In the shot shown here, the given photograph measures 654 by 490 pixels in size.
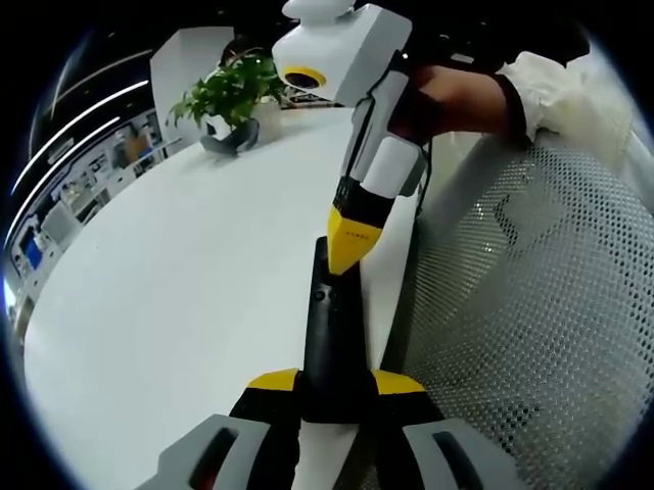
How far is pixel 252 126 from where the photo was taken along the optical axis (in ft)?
1.58

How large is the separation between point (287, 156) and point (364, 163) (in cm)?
38.4

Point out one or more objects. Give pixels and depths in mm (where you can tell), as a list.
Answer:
- remote [332, 337]: 118 mm
- small round button [322, 296]: 151 mm
- mesh chair [520, 306]
- plant [228, 96]: 413 mm
- table [183, 296]: 172 mm

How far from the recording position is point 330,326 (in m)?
0.13

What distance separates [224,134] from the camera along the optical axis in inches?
20.48

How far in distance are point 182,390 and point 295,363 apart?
3.82 inches

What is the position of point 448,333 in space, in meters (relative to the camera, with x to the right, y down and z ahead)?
(0.076, 0.049, 0.130)

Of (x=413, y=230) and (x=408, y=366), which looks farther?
(x=413, y=230)

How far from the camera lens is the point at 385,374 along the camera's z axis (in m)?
0.10

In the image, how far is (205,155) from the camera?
55.1 centimetres

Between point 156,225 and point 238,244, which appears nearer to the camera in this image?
point 238,244

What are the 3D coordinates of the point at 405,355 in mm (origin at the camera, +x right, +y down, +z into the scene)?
(50, 69, 144)

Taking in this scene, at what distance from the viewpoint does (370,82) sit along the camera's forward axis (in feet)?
0.31

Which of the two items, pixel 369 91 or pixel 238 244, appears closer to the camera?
pixel 369 91

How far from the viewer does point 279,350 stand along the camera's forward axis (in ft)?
0.46

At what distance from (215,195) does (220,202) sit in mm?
38

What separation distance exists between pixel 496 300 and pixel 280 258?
0.600 ft

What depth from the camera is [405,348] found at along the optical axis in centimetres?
14.8
